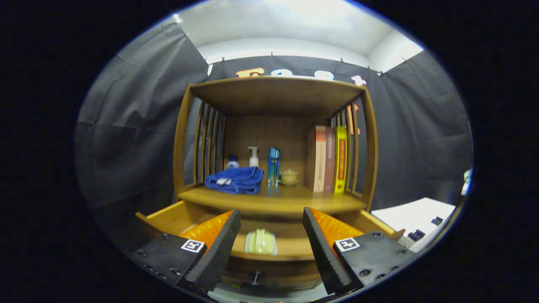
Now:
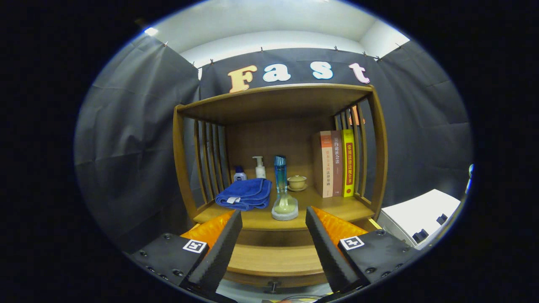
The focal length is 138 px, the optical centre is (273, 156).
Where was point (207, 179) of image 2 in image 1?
[200, 160]
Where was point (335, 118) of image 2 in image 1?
[331, 120]
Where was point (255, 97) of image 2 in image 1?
[262, 84]
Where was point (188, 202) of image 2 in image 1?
[177, 180]
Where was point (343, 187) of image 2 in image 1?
[334, 181]
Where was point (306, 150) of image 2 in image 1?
[300, 146]
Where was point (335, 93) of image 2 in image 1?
[333, 90]
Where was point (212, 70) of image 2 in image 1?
[222, 67]
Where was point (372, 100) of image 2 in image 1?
[364, 99]
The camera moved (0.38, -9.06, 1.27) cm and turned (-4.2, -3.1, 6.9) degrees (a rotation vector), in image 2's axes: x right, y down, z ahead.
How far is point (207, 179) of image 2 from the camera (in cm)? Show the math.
Same point in image 1: (200, 160)
Lens distortion: too large to triangulate
Depth by eye: about 50.4 cm
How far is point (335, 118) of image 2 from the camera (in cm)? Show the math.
Same point in image 1: (331, 120)
Lens distortion: too large to triangulate
Depth by eye: about 61.9 cm
